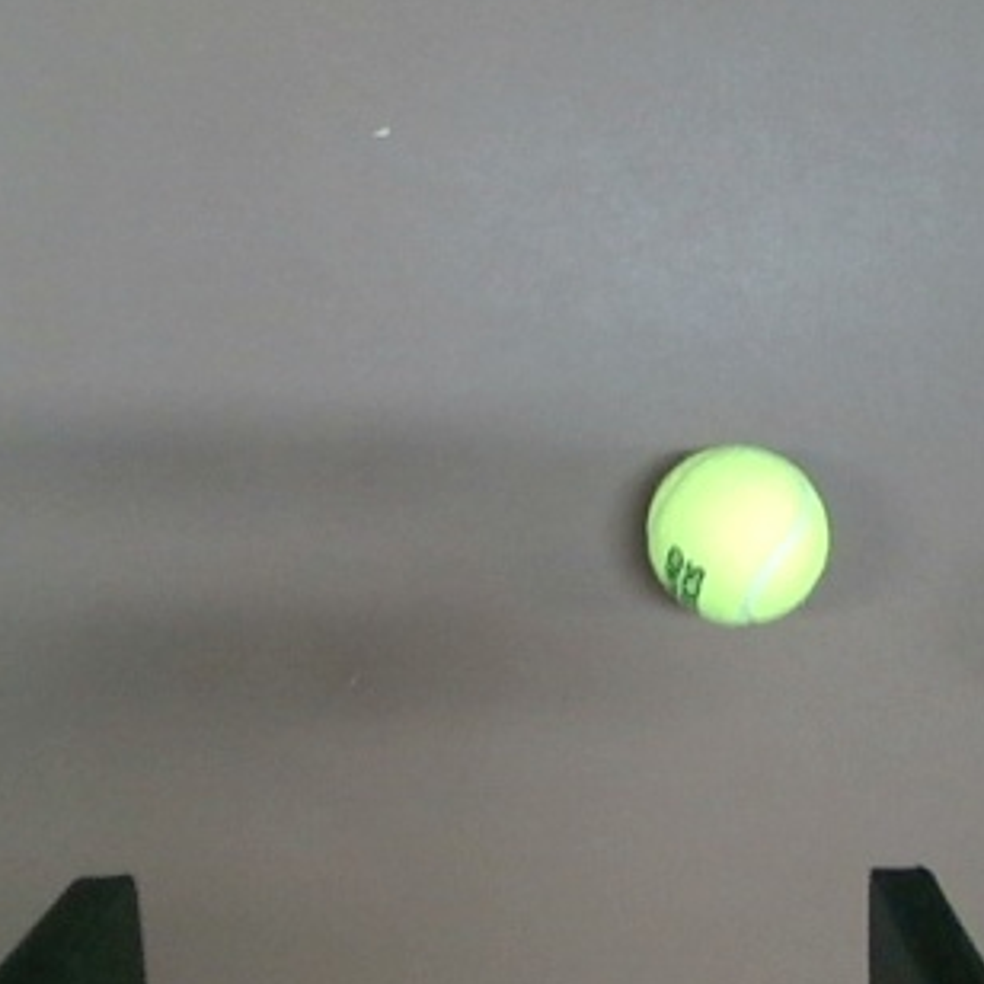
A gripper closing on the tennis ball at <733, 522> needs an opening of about three inches.
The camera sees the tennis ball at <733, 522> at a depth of eighteen inches.
